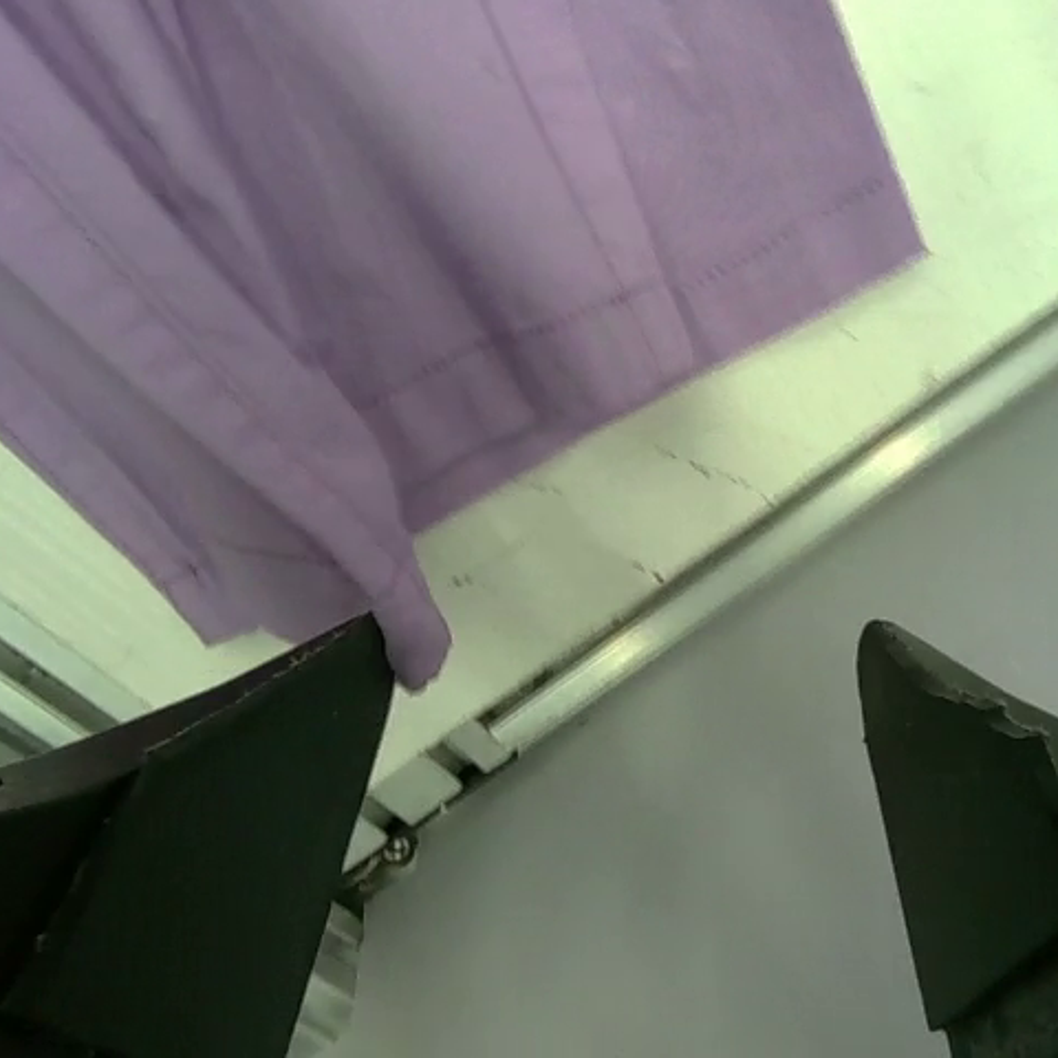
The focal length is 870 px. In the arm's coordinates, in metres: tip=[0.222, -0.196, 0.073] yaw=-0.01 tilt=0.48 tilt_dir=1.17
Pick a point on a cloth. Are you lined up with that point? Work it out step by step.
Cloth: pixel (333, 258)
Where the gripper would land: (583, 500)
Offset right in the image ≈ -0.049 m
Offset up in the image ≈ 0.056 m
Image right, in the arm's axes = (cos(yaw), sin(yaw)) = (cos(-0.01), sin(-0.01)) = (1.000, -0.010)
Image up, in the arm's axes = (-sin(yaw), cos(yaw)) = (0.010, 1.000)
Move = offset right * image right + offset up * image up = -0.049 * (1.000, -0.010) + 0.056 * (0.010, 1.000) = (-0.048, 0.056) m
Target = tip + move = (0.222, -0.196) + (-0.048, 0.056) = (0.174, -0.140) m
Length of the move = sqrt((-0.048)^2 + 0.056^2) = 0.074 m
Lined up (within 0.02 m)? 0.074 >= 0.02, so no
